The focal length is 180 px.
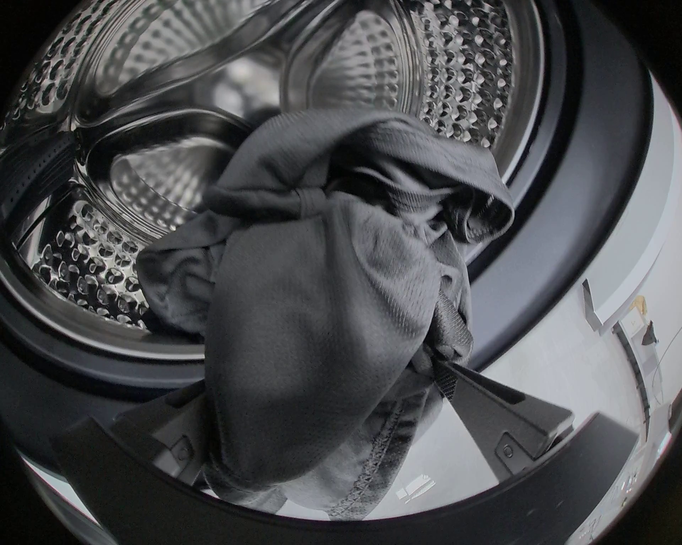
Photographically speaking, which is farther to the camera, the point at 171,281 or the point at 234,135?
the point at 234,135

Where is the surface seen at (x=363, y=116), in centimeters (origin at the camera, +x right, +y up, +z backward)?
(1.0, 6.3, -6.1)

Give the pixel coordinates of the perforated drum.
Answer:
(440, 84)

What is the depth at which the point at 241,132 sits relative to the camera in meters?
0.161

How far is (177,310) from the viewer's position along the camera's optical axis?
10.0 centimetres

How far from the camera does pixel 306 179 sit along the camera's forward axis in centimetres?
7.1

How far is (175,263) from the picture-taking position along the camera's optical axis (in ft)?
0.353

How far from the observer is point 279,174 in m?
0.066

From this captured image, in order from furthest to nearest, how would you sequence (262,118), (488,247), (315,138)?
(262,118) > (488,247) > (315,138)

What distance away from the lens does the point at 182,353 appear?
0.273 feet

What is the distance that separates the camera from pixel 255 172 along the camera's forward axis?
6.5cm

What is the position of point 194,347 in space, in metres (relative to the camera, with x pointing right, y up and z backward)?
(-0.089, -0.047, -0.090)

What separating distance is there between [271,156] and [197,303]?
0.110m

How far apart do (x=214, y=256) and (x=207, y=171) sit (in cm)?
16.0

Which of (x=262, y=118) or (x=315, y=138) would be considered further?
(x=262, y=118)

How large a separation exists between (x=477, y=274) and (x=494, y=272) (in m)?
0.012

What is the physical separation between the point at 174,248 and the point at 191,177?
0.145m

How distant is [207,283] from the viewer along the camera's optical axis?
0.114 metres
